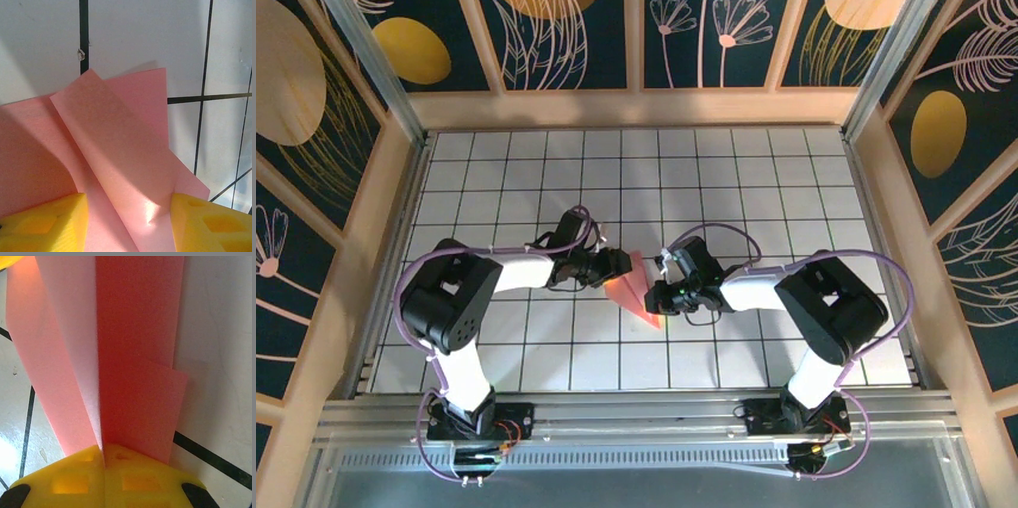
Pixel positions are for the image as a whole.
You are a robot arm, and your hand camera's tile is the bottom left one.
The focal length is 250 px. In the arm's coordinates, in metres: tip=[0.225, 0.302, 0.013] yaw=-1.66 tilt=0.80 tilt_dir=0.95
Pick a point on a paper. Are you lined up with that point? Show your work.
Paper: at (141, 340)
Spot straight below the gripper: (109, 454)
Error right in the image ~ 0.016 m
Error up in the image ~ 0.044 m
Image right, in the arm's axes = (cos(yaw), sin(yaw)) = (cos(-1.66), sin(-1.66)) = (-0.089, -0.996)
Image up, in the arm's axes = (-sin(yaw), cos(yaw)) = (0.996, -0.089)
Move = error right * image right + error up * image up = 0.016 * (-0.089, -0.996) + 0.044 * (0.996, -0.089) = (0.042, -0.020) m
New position = tip + move = (0.225, 0.302) + (0.042, -0.020) = (0.267, 0.282) m
Distance to move = sqrt(0.042**2 + (-0.020)**2) = 0.047 m
Lined up (within 0.02 m)? 0.047 >= 0.02, so no
